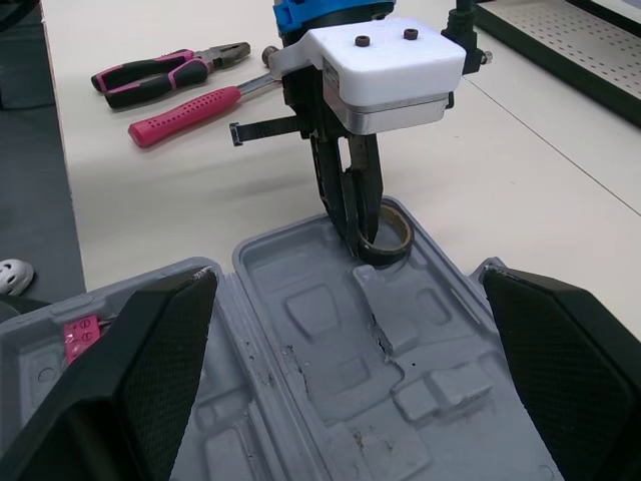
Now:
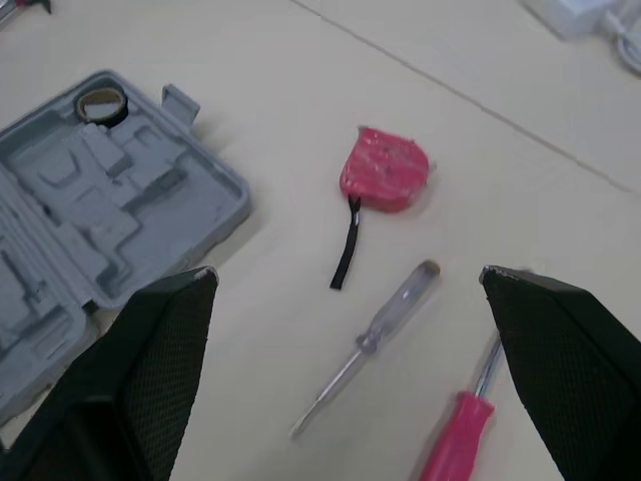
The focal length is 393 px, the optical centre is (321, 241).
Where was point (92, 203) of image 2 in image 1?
[361, 388]
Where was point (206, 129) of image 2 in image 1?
hidden
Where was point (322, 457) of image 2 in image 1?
out of view
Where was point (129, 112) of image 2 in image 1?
[412, 259]
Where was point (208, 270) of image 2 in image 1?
on the gripper
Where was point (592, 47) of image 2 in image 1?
out of view
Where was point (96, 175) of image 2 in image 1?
[366, 342]
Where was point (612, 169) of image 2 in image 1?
out of view
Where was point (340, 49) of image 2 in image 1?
out of view
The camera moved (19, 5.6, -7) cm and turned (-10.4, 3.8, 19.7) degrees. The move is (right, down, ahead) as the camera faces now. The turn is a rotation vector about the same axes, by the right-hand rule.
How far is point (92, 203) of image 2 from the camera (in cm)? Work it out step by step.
In image 1: (361, 388)
Lens distortion: small
With the camera's turn undone = (361, 388) rotated by (10.4, -3.8, -19.7) degrees = (367, 295)
Parallax in x = 367 − 92 = 275 px
Pixels from centre = 367 − 321 = 46 px
Depth = (focal length × move right − pixels from centre × move ahead) / parallax = (393 × 19 − 46 × (-7)) / 275 = (7467 − (-322)) / 275 = 7789 / 275 = 28.3 cm
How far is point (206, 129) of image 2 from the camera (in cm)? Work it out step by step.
In image 1: hidden, so can't triangulate
Estimated depth ≈ 31.3 cm
